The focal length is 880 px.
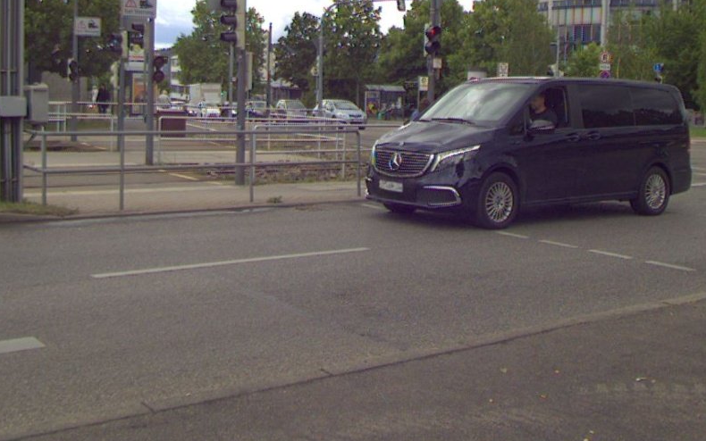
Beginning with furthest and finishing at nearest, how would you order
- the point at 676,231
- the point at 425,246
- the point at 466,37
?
the point at 466,37 > the point at 676,231 > the point at 425,246

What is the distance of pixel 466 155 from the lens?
11.0 m

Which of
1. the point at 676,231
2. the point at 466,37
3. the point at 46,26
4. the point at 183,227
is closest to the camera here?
the point at 183,227

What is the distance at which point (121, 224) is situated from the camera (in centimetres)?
975

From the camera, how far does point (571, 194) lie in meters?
11.7

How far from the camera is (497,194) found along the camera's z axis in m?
11.1

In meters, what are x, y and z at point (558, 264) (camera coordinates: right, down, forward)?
(1.85, 0.36, 8.29)

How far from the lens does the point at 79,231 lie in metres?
9.13

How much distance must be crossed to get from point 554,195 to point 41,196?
6.80 m

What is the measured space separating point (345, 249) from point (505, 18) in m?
67.3

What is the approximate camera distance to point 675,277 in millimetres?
7890

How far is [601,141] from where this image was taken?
475 inches

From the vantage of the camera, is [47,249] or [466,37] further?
[466,37]

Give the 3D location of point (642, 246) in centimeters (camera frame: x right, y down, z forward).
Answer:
(295, 23, 941)

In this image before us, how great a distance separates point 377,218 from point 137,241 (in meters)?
3.16

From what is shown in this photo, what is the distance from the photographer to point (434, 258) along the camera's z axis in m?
8.26

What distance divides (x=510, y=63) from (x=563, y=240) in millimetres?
54953

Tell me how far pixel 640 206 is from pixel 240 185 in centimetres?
592

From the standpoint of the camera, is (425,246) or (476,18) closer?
(425,246)

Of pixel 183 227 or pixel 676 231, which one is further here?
pixel 676 231

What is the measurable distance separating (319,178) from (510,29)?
50089 millimetres

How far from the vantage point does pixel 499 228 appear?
10211mm

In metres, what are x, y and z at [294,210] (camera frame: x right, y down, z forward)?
(-0.76, -0.13, 11.26)
